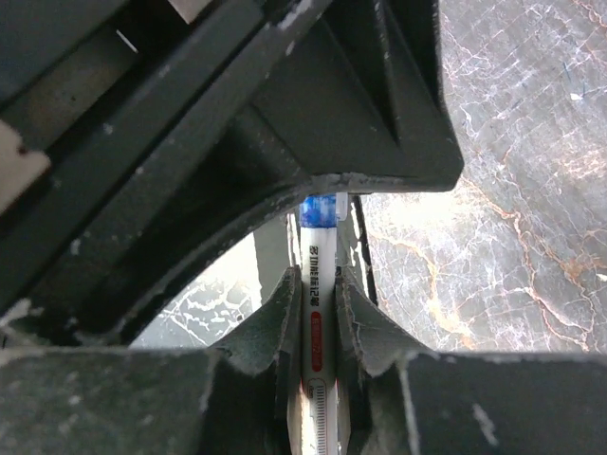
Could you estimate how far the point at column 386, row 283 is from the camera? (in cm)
31.3 centimeters
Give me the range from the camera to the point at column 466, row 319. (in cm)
27.3 centimeters
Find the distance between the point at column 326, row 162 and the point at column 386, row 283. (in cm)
24.1 centimeters
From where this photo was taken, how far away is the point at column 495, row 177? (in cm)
26.9 centimeters
